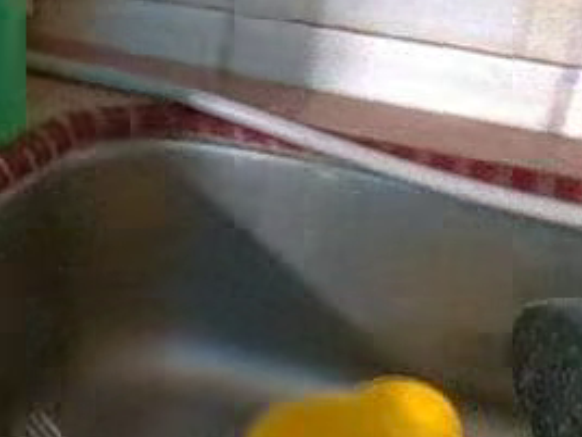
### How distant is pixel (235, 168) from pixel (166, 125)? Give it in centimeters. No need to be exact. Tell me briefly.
The distance separating pixel (166, 125) and pixel (235, 168) is roughly 4 centimeters.

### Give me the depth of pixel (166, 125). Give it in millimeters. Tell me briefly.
In camera coordinates, pixel (166, 125) has a depth of 454 millimeters.

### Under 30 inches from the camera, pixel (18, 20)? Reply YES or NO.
YES

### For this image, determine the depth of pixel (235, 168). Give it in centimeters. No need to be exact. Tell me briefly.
The estimated depth of pixel (235, 168) from the camera is 45 centimeters.

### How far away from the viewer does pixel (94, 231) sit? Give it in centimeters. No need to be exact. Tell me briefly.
The depth of pixel (94, 231) is 44 centimeters.

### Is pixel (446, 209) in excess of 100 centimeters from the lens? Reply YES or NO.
NO

